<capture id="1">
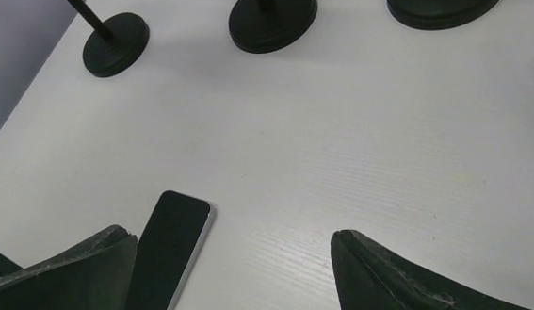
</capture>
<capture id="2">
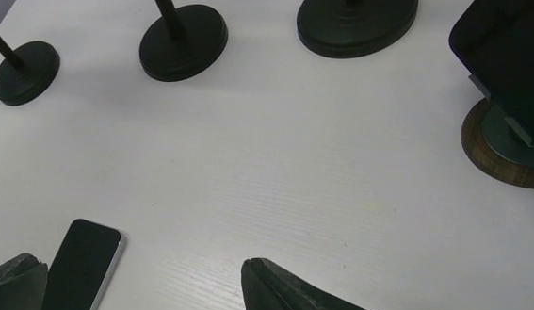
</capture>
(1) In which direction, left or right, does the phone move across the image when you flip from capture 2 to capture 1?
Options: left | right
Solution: right
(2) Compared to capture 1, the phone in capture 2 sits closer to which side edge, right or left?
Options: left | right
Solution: left
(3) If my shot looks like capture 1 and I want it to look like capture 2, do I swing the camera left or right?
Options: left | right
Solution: right
